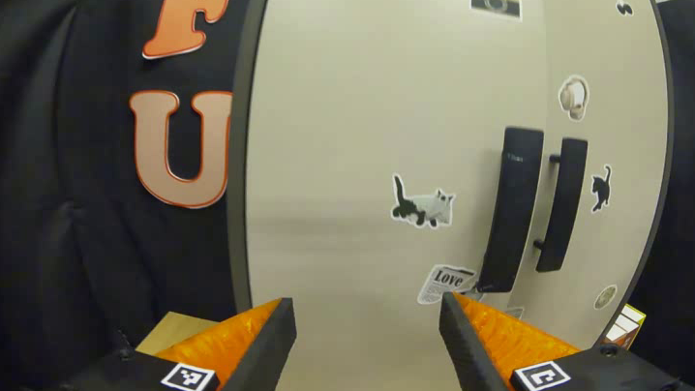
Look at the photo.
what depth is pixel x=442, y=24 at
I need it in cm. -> 23 cm
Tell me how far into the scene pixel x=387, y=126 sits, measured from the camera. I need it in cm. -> 25 cm
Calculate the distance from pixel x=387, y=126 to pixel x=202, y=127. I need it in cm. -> 53 cm
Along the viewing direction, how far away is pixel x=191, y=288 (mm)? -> 770 mm
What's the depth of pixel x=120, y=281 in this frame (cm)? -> 72 cm
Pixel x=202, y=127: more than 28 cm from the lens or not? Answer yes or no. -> yes
